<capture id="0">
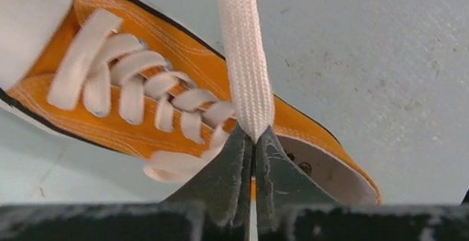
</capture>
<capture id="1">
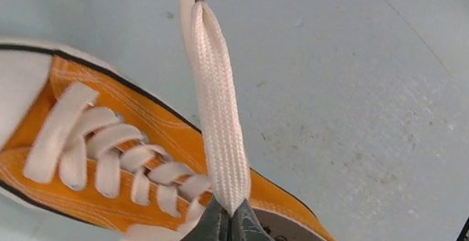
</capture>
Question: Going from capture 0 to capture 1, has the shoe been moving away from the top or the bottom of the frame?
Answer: the top

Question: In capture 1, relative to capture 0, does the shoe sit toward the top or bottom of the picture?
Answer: bottom

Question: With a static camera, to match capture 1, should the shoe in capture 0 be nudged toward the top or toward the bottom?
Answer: toward the bottom

